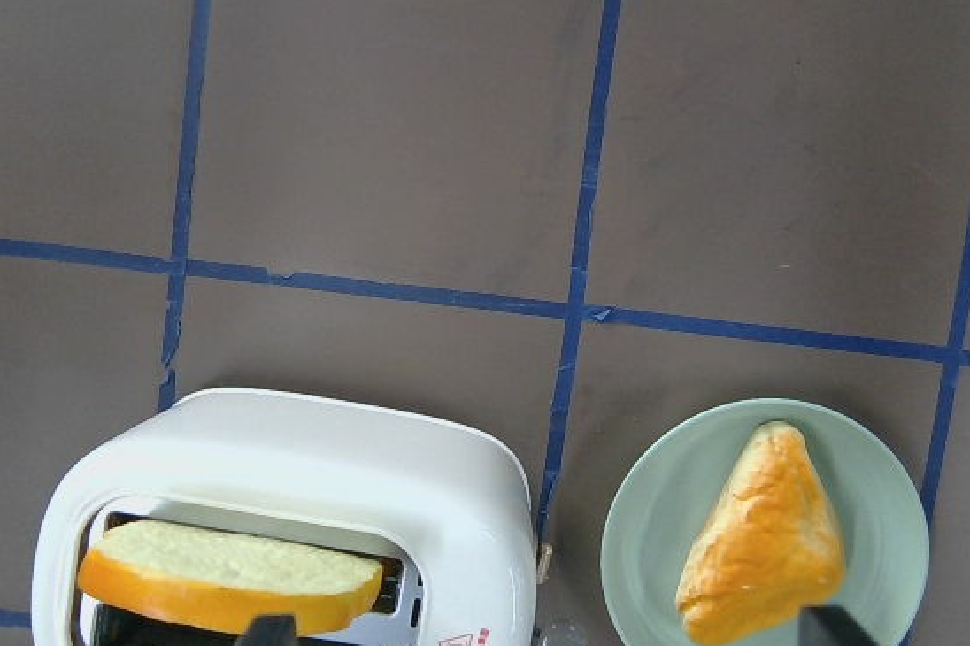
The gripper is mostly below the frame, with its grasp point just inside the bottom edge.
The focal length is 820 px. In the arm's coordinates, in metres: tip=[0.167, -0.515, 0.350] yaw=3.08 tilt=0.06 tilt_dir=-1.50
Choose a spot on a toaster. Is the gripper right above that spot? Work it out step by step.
Toaster: at (420, 494)
Spot straight below the gripper: (507, 403)
Error right in the picture ~ -0.042 m
Error up in the picture ~ -0.022 m
Picture right, in the arm's axes = (cos(yaw), sin(yaw)) = (cos(3.08), sin(3.08)) = (-0.998, 0.062)
Picture up, in the arm's axes = (-sin(yaw), cos(yaw)) = (-0.062, -0.998)
Move = error right * picture right + error up * picture up = -0.042 * (-0.998, 0.062) + (-0.022) * (-0.062, -0.998) = (0.043, 0.019) m
Target = tip + move = (0.167, -0.515) + (0.043, 0.019) = (0.210, -0.496) m
Length of the move = sqrt(0.043**2 + 0.019**2) = 0.047 m
Lined up (within 0.02 m)? 0.047 >= 0.02, so no
